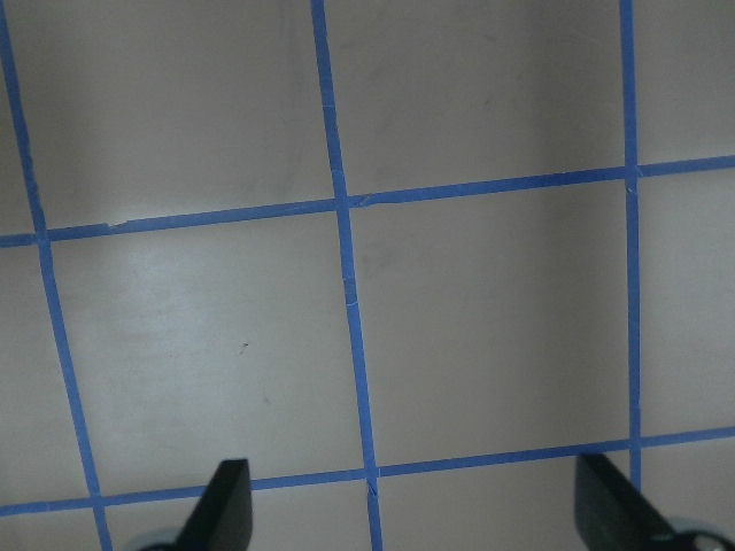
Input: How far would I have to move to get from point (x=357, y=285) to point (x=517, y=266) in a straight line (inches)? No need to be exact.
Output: 5 in
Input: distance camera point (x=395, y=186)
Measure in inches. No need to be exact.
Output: 17 in
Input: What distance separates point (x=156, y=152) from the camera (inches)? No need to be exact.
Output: 17 in
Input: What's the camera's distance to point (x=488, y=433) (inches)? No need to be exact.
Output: 19 in
